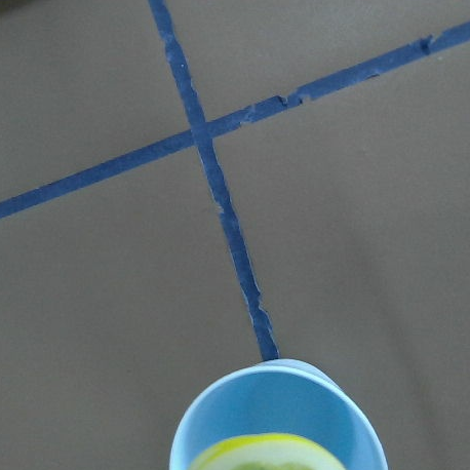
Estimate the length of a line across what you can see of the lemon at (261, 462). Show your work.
True size ≈ 4.2 cm
Edge pixels: (193, 462), (339, 462)
Size in the image = 339 - 193 = 146 px
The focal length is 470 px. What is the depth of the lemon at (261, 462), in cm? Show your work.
Depth = focal length × true size / size in the image = 470 × 4.2 / 146 = 13.5 cm
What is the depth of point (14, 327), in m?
0.283
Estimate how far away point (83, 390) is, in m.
0.272
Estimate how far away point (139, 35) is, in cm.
28.2
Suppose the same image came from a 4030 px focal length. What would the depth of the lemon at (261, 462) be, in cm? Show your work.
Depth = focal length × true size / size in the image = 4030 × 4.2 / 146 = 115.9 cm
